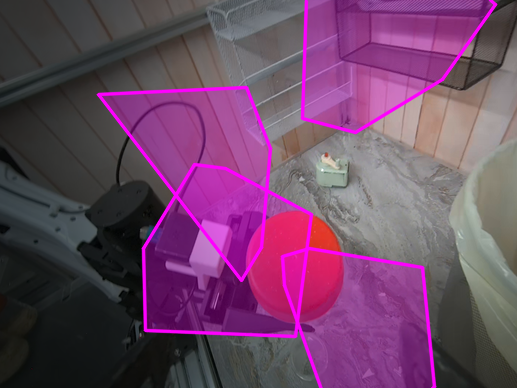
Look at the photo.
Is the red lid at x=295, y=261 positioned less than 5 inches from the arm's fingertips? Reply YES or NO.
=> YES
